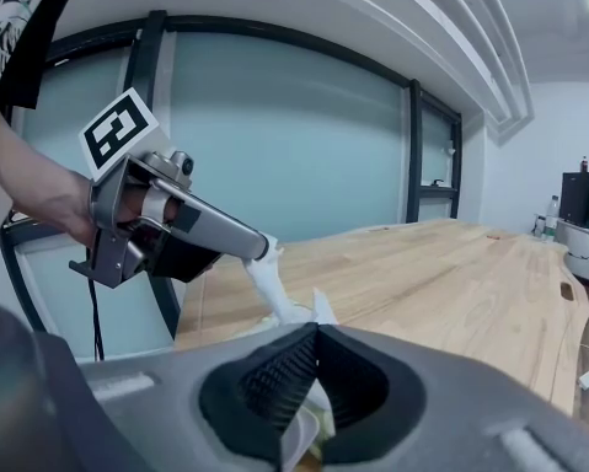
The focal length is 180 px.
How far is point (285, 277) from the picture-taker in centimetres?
39.4

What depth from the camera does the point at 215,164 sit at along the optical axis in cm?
82.1

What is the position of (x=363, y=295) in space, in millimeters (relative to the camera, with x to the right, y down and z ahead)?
(120, 106, 305)

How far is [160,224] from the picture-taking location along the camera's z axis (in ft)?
0.45

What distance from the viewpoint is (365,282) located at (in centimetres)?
35.1

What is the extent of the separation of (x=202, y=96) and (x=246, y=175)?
0.44 meters

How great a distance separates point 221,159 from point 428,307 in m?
0.94

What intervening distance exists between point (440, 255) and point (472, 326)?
0.32 metres

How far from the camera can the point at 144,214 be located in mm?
132

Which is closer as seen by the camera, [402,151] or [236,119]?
[236,119]

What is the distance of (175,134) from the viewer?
0.72 meters

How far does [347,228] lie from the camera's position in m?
1.19

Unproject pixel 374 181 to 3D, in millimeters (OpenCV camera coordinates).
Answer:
(549, -382, 1184)

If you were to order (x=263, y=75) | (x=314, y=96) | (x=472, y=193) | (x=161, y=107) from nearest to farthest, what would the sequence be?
(x=161, y=107), (x=263, y=75), (x=314, y=96), (x=472, y=193)

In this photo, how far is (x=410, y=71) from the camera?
905 millimetres

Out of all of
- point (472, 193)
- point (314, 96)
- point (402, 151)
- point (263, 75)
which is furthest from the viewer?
point (472, 193)

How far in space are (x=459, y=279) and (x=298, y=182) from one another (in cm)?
85.3

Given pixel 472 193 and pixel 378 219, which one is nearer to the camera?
pixel 378 219

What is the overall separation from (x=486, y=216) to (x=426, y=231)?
1.59 meters

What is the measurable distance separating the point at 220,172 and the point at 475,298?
996 millimetres

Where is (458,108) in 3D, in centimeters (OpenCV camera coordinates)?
(163.1, -131.3, 123.7)

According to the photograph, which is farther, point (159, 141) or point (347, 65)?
point (347, 65)

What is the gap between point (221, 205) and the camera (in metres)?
0.88
